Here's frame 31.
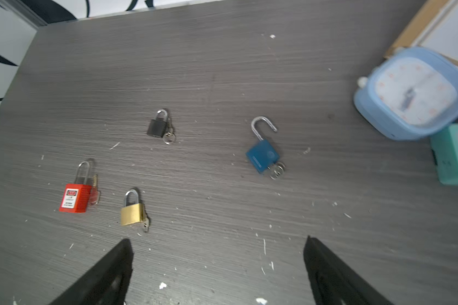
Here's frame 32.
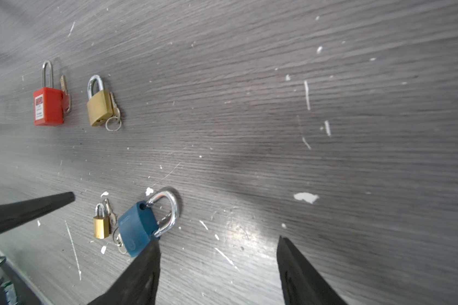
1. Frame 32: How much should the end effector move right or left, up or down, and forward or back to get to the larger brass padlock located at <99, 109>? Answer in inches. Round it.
I can touch the larger brass padlock located at <99, 109> with my fingertips by moving 5 inches to the left, 1 inch up and 5 inches forward.
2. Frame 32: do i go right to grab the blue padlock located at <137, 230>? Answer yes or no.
No.
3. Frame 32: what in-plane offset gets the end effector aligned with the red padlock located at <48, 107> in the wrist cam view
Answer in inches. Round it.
The end effector points straight at the red padlock located at <48, 107> after shifting 9 inches to the left and 1 inch up.
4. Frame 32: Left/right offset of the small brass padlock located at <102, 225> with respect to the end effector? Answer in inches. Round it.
I need to move sideways to line up with the small brass padlock located at <102, 225>, and the move is 5 inches to the left.
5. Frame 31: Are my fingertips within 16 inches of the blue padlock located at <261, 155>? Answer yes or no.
Yes.
